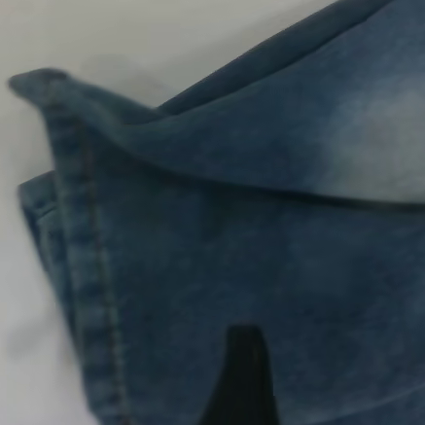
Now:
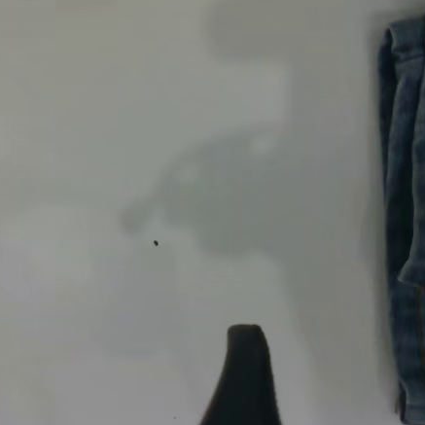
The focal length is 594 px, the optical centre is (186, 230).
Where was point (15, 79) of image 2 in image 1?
out of view
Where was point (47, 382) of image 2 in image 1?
out of view
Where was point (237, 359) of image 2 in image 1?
on the gripper
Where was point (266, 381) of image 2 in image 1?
on the gripper
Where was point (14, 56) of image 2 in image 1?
out of view
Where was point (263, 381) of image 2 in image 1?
on the gripper
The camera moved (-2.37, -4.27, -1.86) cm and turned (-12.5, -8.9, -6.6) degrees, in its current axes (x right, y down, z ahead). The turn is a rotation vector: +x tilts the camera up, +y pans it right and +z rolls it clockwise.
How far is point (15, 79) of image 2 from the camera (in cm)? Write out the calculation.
Same point in image 1: out of view, so can't triangulate
Estimated depth ≈ 29.0 cm
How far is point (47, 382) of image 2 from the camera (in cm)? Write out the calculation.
Same point in image 1: out of view, so can't triangulate
Estimated depth ≈ 30.4 cm
